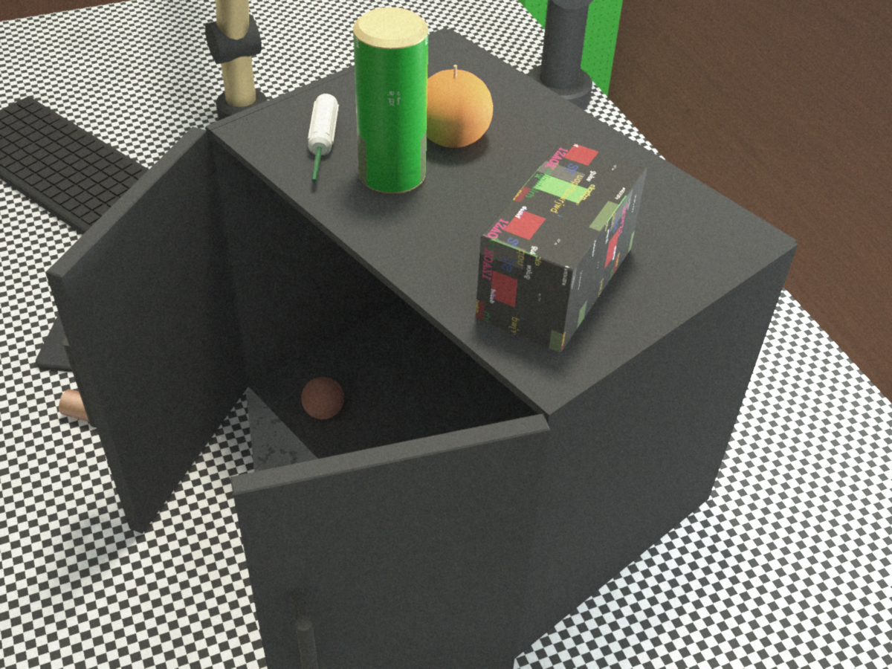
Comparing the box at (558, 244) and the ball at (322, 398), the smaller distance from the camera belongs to the box.
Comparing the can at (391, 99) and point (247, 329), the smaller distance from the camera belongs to the can at (391, 99).
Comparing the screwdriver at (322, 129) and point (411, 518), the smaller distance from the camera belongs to point (411, 518).
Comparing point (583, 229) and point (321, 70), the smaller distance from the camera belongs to point (583, 229).
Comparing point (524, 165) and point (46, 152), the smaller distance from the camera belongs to point (524, 165).
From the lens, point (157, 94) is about 149.0 centimeters away.
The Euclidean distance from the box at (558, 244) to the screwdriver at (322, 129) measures 26.9 centimeters.
